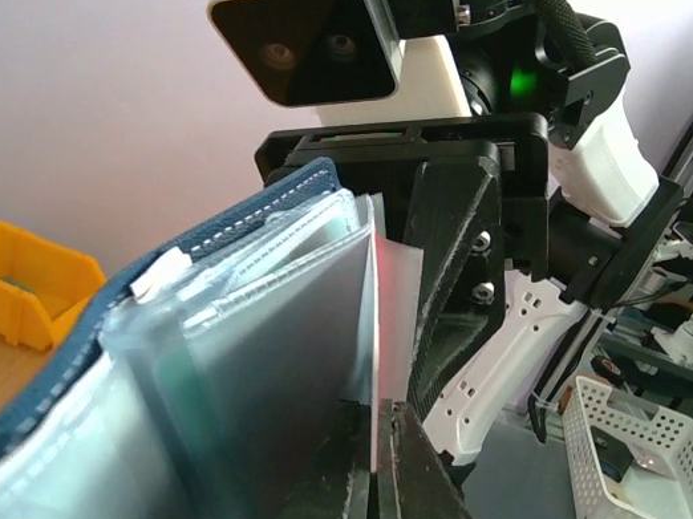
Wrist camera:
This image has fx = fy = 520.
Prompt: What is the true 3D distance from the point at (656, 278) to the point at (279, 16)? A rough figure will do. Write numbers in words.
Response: Seven hundred seventy-four millimetres.

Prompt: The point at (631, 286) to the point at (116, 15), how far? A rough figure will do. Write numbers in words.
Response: Six hundred ninety-one millimetres.

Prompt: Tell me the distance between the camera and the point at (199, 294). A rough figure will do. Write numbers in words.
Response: Eighty-one millimetres.

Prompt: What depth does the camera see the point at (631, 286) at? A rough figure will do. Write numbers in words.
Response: Four hundred forty-nine millimetres.

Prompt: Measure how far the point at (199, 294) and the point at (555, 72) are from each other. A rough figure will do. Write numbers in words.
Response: Two hundred sixteen millimetres.

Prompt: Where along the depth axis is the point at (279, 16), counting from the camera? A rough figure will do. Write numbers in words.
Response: One hundred thirty millimetres.

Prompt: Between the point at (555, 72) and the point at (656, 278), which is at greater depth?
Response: The point at (656, 278).

